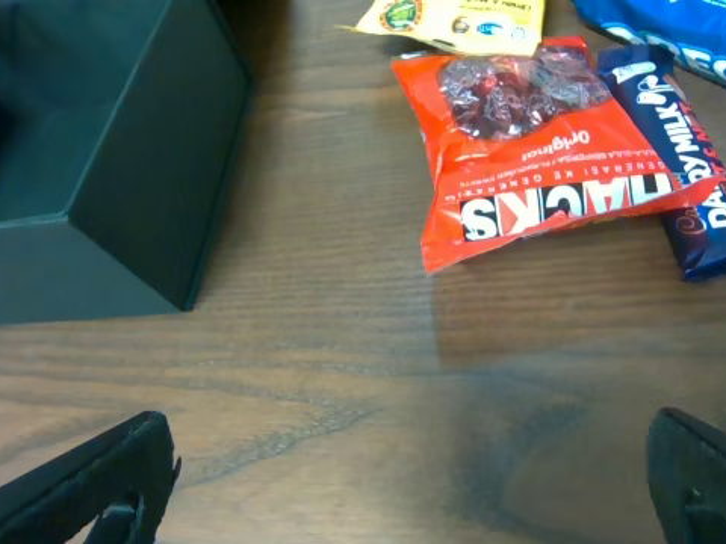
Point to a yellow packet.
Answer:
[451,15]

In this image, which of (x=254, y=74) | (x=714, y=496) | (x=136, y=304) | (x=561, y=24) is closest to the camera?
(x=714, y=496)

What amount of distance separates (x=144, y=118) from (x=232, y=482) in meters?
0.16

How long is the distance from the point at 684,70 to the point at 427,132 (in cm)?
14.5

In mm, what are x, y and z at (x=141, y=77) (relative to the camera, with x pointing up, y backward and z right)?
(88, -228, -99)

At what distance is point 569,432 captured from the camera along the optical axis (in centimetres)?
17.3

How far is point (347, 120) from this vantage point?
293 mm

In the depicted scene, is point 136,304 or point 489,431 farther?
point 136,304

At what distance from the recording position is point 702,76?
23.9 centimetres

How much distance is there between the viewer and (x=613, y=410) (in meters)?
0.17

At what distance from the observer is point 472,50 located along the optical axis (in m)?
0.25

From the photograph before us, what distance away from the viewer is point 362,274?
0.23 meters

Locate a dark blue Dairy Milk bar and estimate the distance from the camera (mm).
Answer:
(702, 166), 195 mm

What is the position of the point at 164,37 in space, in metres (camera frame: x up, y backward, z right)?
(0.114, -0.245, -0.096)

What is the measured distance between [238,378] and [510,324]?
12.0cm

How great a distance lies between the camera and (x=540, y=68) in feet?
0.75

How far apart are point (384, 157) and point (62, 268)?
0.524 ft

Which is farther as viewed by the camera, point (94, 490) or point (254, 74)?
point (254, 74)

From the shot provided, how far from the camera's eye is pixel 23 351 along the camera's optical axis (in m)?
0.26
